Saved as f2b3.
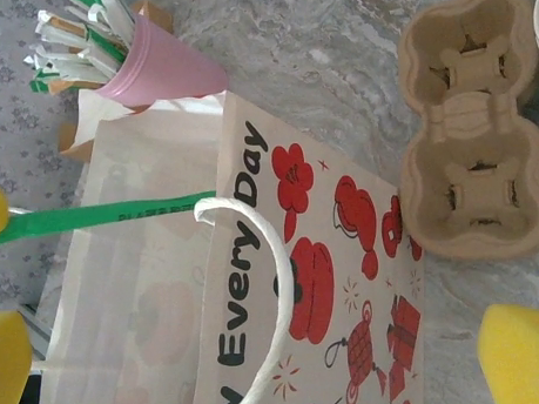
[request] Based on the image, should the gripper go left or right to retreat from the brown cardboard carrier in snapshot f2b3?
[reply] Left.
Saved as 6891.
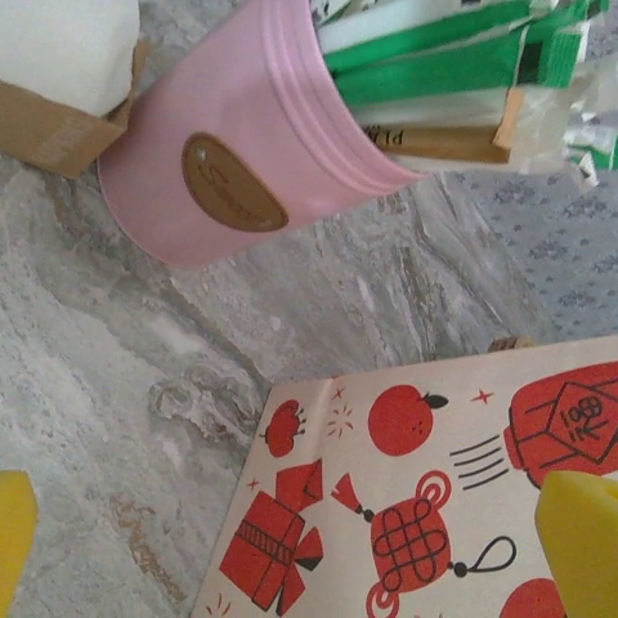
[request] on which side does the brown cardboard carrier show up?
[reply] Left.
